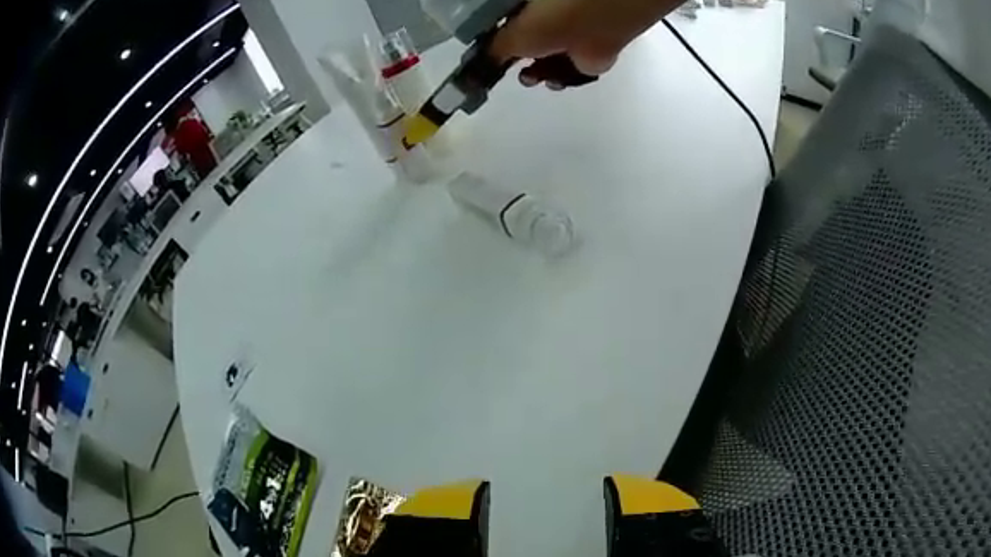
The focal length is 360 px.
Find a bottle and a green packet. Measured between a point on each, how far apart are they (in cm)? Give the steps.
Bottle: pixel (522, 216), depth ≈ 24.4 cm
Green packet: pixel (263, 477), depth ≈ 19.8 cm
Gap across the image ≈ 28.0 cm
Depth gap = 24.4 - 19.8 = 4.6 cm
Total distance = sqrt(gap across the image^2 + depth gap^2) = sqrt(28.0^2 + 4.6^2) = 28.4 cm
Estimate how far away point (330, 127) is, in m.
0.712
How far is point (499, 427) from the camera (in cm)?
18.7
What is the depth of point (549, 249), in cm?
25.0
